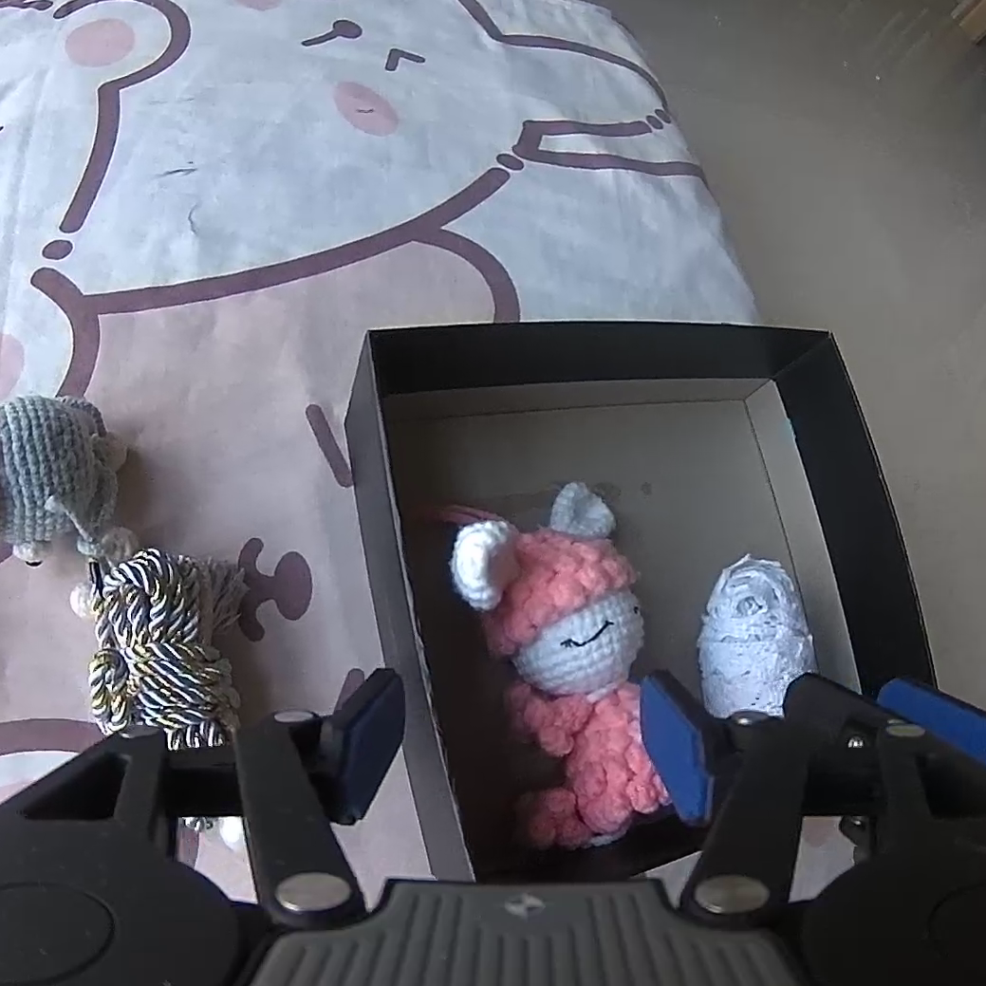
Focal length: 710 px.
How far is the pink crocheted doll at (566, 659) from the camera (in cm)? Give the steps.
True span: about 10.5 cm
Opposite edges: (531, 532), (617, 836)
Span in the image = sqrt((617 - 531)^2 + (836 - 532)^2) = 316 px
Depth = focal length * true span / span in the image = 710 * 10.5 / 316 = 23.6 cm
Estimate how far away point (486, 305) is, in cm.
30.7
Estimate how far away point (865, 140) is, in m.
0.82
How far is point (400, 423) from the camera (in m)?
0.27
